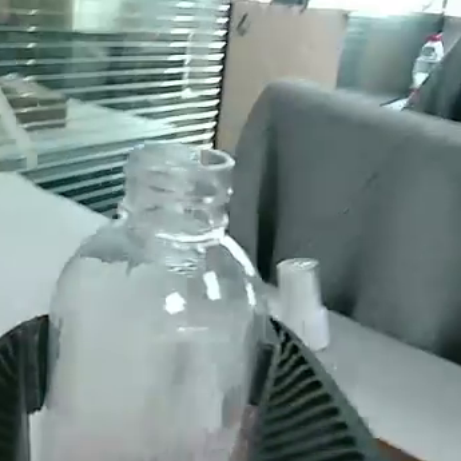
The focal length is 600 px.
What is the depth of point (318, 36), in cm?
126.5
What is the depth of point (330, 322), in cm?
51.9
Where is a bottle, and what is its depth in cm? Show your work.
Position in the image: (158, 314)
Opposite edges: (50, 344), (253, 362)
Size in the image = sqrt((253 - 50)^2 + (362 - 344)^2) = 204 px
Physical size ≈ 4.2 cm
Depth = focal length * physical size / size in the image = 600 * 4.2 / 204 = 12.4 cm
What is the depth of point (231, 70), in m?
1.21
